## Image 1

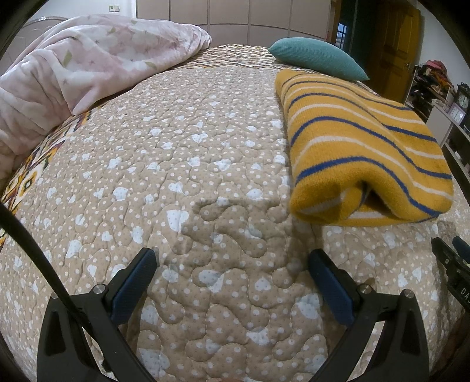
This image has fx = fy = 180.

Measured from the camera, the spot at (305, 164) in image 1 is 9.5cm away.
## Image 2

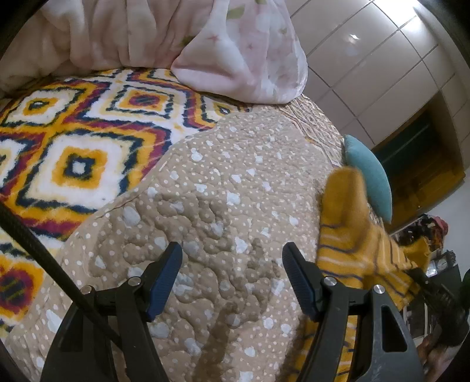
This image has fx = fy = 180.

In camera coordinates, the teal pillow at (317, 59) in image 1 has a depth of 48.7cm.
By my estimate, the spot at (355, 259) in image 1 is 10.0cm from the camera.
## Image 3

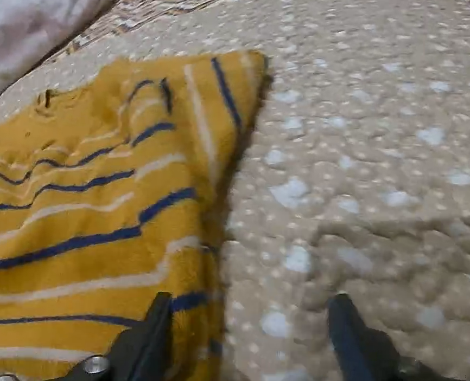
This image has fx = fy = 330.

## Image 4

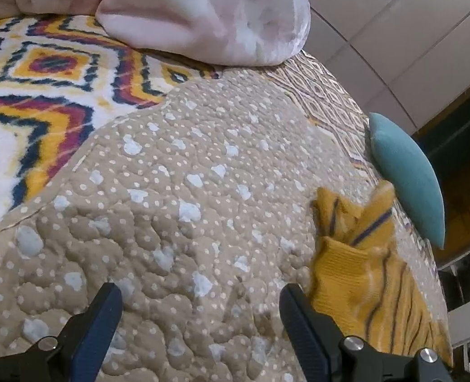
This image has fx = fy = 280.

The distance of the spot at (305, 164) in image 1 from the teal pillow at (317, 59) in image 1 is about 70.2cm.
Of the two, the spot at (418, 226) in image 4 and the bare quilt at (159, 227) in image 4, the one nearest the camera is the bare quilt at (159, 227) in image 4.
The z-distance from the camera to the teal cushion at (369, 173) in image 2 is 61.5cm.
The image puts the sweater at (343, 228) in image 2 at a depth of 23.0cm.
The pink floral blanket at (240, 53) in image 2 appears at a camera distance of 22.4cm.
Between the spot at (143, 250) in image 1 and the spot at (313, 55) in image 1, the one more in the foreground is the spot at (143, 250) in image 1.
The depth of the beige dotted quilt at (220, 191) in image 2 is 17.5cm.
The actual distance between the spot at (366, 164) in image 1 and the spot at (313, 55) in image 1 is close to 70.2cm.
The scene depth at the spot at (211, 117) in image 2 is 25.0cm.
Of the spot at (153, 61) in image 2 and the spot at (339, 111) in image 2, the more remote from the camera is the spot at (339, 111) in image 2.
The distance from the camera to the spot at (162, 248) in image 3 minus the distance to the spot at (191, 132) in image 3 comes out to -5.3cm.
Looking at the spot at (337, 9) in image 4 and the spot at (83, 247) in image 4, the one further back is the spot at (337, 9) in image 4.
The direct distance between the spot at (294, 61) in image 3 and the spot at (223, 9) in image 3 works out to 25.5cm.
